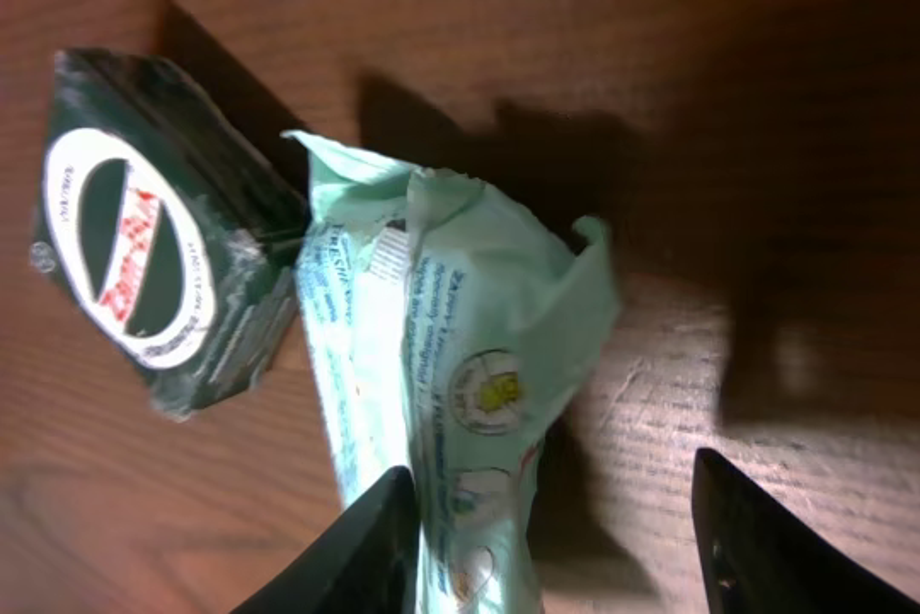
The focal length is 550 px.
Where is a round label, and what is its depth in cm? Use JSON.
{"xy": [108, 278], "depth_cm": 13.2}
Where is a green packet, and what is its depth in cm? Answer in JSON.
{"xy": [460, 314], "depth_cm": 8.0}
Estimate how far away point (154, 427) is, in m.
0.195
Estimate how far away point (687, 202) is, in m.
0.094
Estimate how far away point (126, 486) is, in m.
0.220
